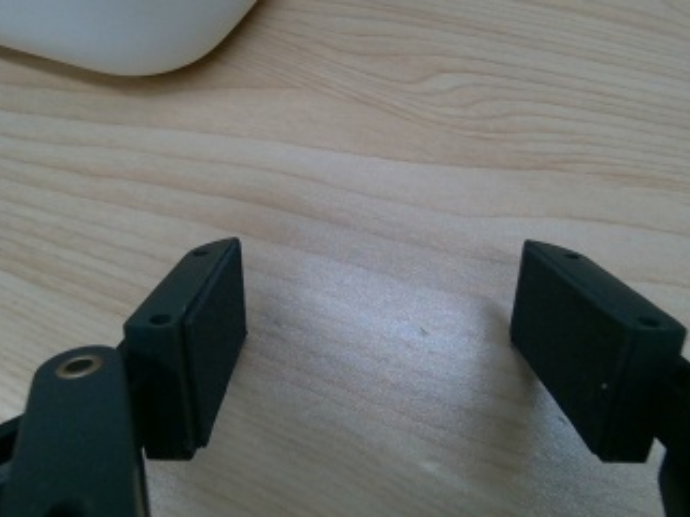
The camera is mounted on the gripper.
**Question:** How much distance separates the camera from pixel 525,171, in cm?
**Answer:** 13.0 cm, roughly.

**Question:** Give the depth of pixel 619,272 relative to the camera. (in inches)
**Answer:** Around 4.5 in.

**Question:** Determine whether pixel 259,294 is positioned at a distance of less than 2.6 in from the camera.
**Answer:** no

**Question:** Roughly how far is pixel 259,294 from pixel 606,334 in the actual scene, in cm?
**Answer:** Looks like 7.3 cm.

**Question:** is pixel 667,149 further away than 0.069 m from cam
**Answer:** yes

